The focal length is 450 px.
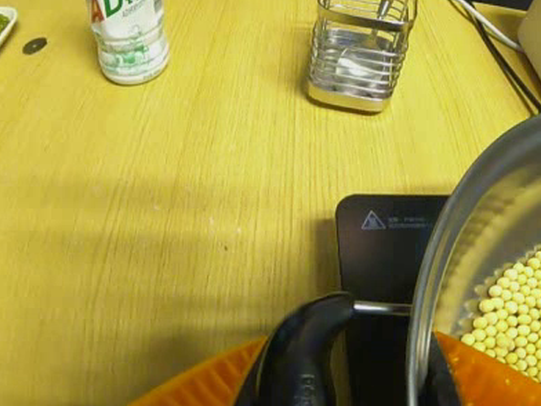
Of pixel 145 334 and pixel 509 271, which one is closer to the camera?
pixel 509 271

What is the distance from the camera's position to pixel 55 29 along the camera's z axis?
0.417 metres

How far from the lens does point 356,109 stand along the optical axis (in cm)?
35.8

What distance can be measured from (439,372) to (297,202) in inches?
8.23

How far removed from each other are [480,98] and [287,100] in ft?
0.607

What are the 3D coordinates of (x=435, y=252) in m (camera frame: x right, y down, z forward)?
(0.050, 0.018, 0.129)

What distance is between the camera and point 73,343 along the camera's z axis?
0.794ft

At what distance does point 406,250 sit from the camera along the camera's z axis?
0.700ft

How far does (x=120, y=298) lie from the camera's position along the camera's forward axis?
262 millimetres

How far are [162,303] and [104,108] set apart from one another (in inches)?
7.81

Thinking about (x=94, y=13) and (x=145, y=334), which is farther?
(x=94, y=13)

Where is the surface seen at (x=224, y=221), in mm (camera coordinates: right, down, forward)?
(-31, 15, 297)

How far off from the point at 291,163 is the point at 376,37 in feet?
0.419

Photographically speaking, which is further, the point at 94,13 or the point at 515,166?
the point at 94,13

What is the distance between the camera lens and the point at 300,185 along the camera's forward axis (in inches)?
12.39

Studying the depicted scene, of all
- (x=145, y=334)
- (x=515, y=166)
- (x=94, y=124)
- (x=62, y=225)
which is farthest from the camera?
(x=94, y=124)

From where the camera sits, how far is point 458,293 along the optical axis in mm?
174

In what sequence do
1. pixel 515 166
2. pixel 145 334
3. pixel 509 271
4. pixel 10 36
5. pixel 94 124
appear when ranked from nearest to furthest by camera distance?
pixel 515 166, pixel 509 271, pixel 145 334, pixel 94 124, pixel 10 36

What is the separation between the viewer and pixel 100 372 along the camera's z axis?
233mm

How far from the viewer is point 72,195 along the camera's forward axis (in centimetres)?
30.3

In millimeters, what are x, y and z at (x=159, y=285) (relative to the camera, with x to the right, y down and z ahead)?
(-71, 59, 269)

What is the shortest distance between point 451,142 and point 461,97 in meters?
0.071

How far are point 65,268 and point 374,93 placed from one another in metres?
0.274
